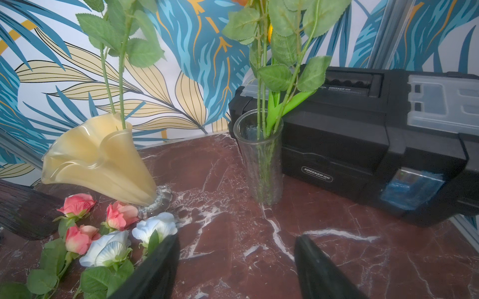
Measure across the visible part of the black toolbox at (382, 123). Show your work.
True span ≈ 23.8 cm
Edges: (379, 207), (384, 70)
Span in the image = √((384 − 379)² + (207 − 70)²) = 137 px
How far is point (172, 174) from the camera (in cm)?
50.6
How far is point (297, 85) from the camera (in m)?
0.218
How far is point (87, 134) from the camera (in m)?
0.333
